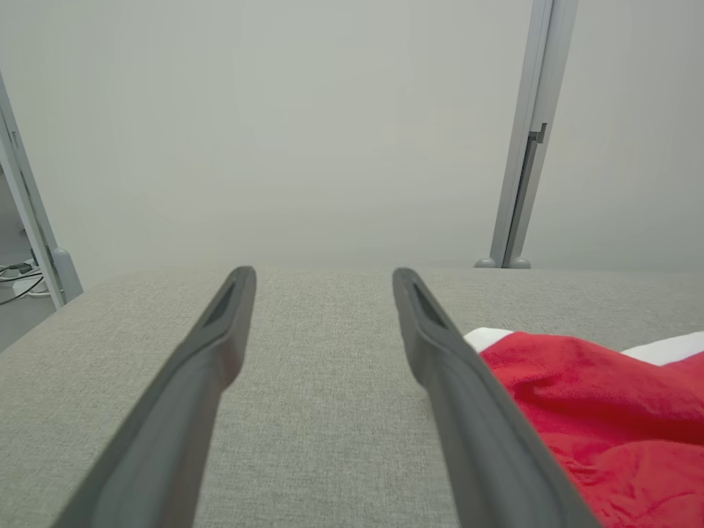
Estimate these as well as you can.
Question: Distance, the spot at (351, 451) to the spot at (53, 448)? Use centimeters. Reply in plain English.
Answer: Measured in 3D, the distance from the spot at (351, 451) to the spot at (53, 448) is 19.7 centimetres.

Question: depth from camera for the spot at (518, 134)
Use centimeters. Reply in plain English.
Answer: The distance from the camera to the spot at (518, 134) is 63.9 centimetres.

Question: If I'm looking through this camera, how far away is the spot at (262, 195)? Use centimeters. Reply in plain English.
Answer: The camera depth at the spot at (262, 195) is 71.2 centimetres.

Question: What's the distance from my viewpoint to the spot at (53, 448)? Use centimeters. Reply in plain English.
Answer: Seen from the camera, the spot at (53, 448) lies at a depth of 22.6 centimetres.

Question: is the spot at (468, 382) closer than 5 centimetres to the camera
Answer yes or no.
Answer: No.

Question: Compute the depth of the spot at (351, 451) in camera coordinates. Use centimeters. Reply in plain English.
Answer: Along the camera's viewing axis, the spot at (351, 451) is 22.5 centimetres out.

